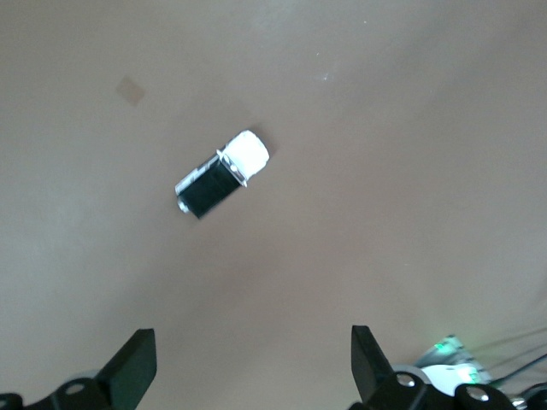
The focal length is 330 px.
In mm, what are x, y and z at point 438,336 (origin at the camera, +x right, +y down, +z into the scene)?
(293, 231, 592)

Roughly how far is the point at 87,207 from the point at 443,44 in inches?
20.71

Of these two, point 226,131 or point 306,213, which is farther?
point 306,213

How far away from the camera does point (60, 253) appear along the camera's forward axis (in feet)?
1.491

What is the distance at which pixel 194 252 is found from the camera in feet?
1.579

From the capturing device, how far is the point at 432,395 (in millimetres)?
101

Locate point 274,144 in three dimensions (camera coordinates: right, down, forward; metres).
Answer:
(-0.002, -0.087, 0.452)

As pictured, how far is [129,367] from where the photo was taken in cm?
12.4

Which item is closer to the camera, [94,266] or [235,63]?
[235,63]

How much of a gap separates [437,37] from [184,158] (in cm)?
37.5

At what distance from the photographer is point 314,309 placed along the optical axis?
0.538 meters

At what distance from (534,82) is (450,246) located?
0.268 meters

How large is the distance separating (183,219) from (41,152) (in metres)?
0.193

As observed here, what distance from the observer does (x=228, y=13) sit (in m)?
0.398

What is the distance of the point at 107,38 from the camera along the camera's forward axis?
388mm

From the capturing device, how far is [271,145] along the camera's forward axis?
0.452m

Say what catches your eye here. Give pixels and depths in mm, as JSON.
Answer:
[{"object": "jeep toy", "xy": [222, 174], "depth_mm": 416}]
